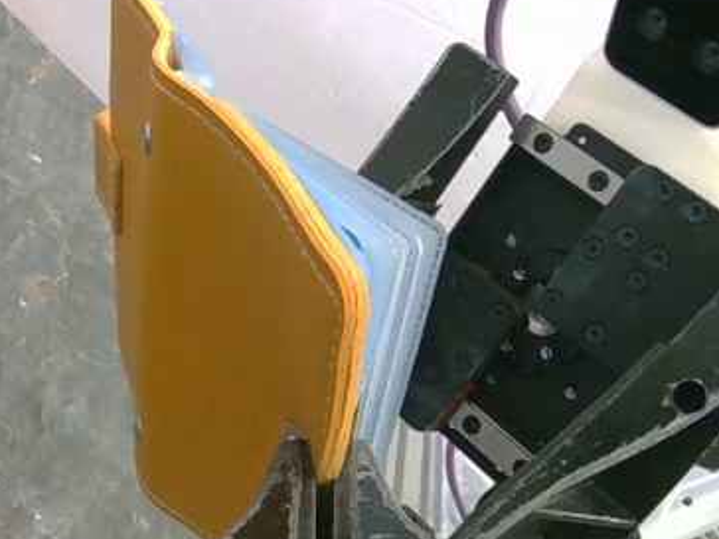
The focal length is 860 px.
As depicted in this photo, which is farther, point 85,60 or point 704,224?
point 85,60

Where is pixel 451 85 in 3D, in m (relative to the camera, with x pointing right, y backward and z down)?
(0.025, -0.245, -0.051)

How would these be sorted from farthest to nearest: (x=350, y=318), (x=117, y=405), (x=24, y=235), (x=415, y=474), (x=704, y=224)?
(x=415, y=474), (x=24, y=235), (x=117, y=405), (x=704, y=224), (x=350, y=318)

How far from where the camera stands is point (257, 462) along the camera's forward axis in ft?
0.521

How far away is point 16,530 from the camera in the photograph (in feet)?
1.157

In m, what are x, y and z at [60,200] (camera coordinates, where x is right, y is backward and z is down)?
(-0.194, -0.552, -0.044)

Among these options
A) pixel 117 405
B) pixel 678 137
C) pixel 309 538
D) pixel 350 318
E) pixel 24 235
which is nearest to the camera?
pixel 309 538

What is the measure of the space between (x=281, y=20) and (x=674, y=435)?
569mm

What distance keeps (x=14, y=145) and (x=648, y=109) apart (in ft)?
1.418

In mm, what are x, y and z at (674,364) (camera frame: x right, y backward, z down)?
(74, -201, 22)

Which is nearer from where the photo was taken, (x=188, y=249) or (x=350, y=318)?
(x=350, y=318)

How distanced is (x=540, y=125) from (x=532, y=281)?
0.045 metres

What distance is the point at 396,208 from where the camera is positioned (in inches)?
7.88

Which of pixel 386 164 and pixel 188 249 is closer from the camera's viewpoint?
pixel 188 249

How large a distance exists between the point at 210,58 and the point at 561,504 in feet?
1.946

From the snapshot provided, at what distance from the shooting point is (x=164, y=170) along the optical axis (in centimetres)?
15.3

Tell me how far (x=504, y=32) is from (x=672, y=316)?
513 millimetres

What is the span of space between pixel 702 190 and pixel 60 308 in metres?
0.354

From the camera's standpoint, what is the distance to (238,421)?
16.1 centimetres

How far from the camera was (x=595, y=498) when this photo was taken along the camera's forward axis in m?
0.213

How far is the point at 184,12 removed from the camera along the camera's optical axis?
27.94 inches

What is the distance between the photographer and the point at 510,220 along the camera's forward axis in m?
0.258

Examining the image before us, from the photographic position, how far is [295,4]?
703 millimetres
